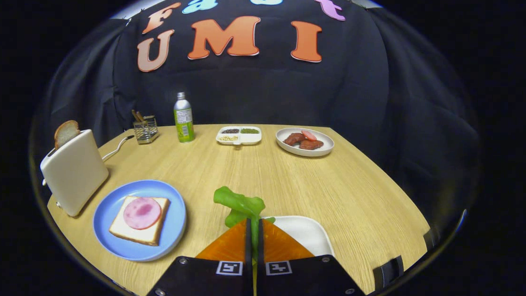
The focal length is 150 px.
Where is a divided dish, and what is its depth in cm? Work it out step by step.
Position in the image: (238, 135)
Edge pixels: (216, 135), (261, 135)
Apparent span = 261 - 216 = 45 px
Real span ≈ 16.9 cm
Depth = focal length · real span / apparent span = 150 · 16.9 / 45 = 56.3 cm
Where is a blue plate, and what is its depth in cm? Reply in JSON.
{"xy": [174, 217], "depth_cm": 21.8}
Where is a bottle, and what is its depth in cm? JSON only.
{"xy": [183, 118], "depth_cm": 47.9}
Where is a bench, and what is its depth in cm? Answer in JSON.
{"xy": [350, 189], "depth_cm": 30.4}
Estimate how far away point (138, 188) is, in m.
0.260
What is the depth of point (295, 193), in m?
0.301
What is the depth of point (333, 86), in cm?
63.7
